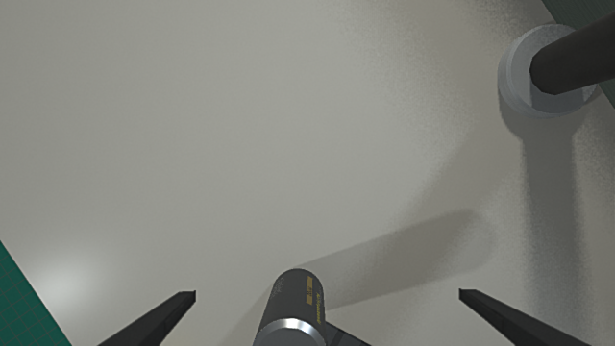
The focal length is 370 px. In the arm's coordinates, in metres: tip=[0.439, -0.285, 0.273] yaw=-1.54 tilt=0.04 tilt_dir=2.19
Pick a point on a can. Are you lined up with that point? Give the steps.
Can: pixel (294, 311)
Going straight down, the gripper lands at: (319, 214)
Offset right in the image: about -0.020 m
Offset up in the image: about -0.054 m
Image right, in the arm's axes = (cos(yaw), sin(yaw)) = (cos(-1.54), sin(-1.54)) = (0.031, -1.000)
Image up, in the arm's axes = (-sin(yaw), cos(yaw)) = (1.000, 0.031)
Move = offset right * image right + offset up * image up = -0.020 * (0.031, -1.000) + (-0.054) * (1.000, 0.031) = (-0.055, 0.018) m
Target = tip + move = (0.439, -0.285) + (-0.055, 0.018) = (0.384, -0.267) m
Length of the move = sqrt((-0.055)^2 + 0.018^2) = 0.058 m
Lined up (within 0.02 m)? 0.058 >= 0.02, so no
